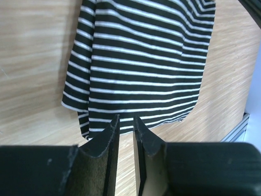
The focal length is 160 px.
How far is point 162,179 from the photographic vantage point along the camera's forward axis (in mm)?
42

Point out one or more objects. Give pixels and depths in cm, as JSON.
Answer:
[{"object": "striped cloth", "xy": [139, 61], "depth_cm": 17.1}]

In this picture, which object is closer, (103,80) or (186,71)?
(103,80)

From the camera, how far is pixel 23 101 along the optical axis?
14.4 cm

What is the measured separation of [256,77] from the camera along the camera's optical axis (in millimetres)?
551

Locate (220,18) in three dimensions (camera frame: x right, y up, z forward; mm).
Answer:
(173, 153, 309)

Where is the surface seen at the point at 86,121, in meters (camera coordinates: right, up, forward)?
(-0.044, -0.024, 0.163)

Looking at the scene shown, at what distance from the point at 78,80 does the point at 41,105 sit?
4.4 cm

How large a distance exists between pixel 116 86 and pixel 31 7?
9.7 centimetres

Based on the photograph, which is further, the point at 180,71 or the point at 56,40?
the point at 180,71

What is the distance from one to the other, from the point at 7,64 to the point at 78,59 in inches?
2.22

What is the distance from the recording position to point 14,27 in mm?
127

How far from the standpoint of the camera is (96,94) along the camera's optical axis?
0.514 feet

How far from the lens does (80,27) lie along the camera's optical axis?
144mm

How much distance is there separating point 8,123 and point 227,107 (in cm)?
50.0

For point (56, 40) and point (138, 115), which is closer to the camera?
point (56, 40)

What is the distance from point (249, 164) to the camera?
32mm

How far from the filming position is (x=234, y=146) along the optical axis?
34mm
